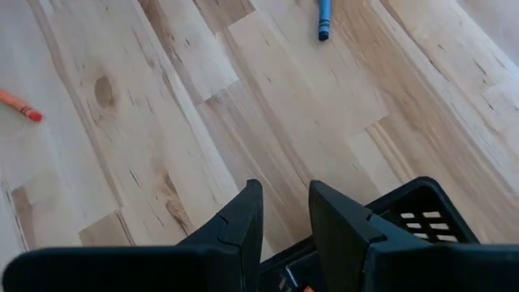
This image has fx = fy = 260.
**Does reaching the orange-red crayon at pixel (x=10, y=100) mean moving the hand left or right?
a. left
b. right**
a

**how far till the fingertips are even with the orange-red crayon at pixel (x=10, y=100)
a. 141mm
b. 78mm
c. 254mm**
a

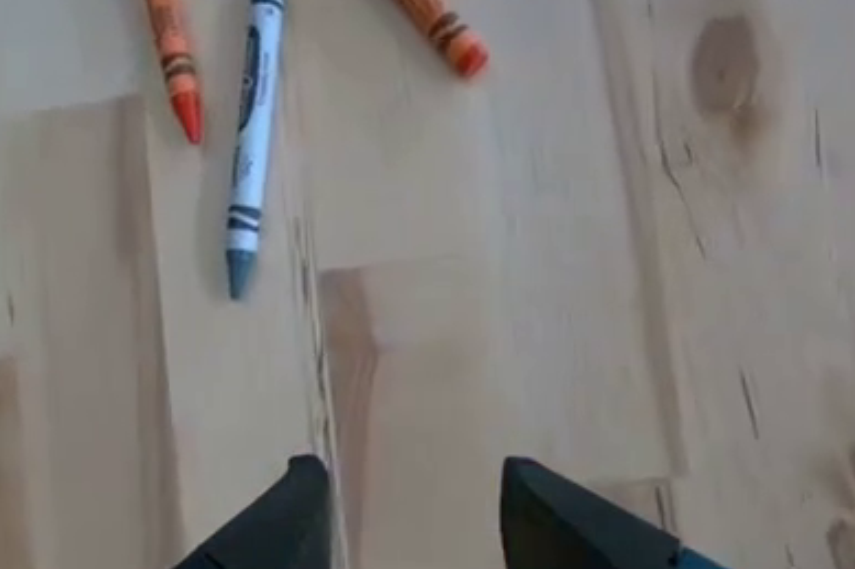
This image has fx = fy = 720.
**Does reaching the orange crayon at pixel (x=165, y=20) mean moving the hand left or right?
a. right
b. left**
b

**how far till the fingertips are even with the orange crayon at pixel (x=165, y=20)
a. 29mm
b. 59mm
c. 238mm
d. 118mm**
d

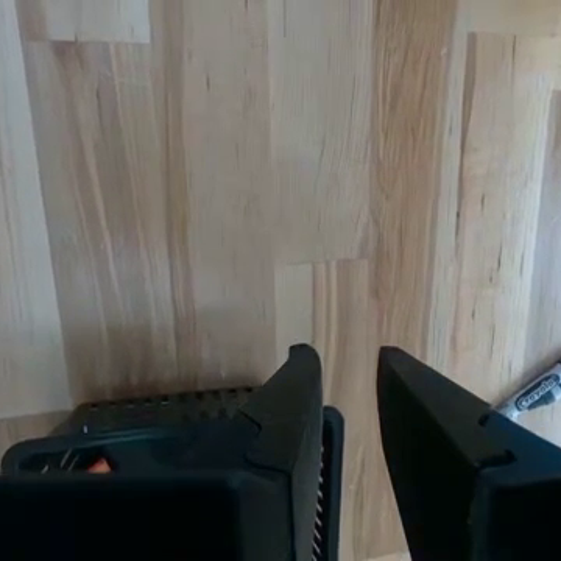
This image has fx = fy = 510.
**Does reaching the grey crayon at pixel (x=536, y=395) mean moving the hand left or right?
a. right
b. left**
a

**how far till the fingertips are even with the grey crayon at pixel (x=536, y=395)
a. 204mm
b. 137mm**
b

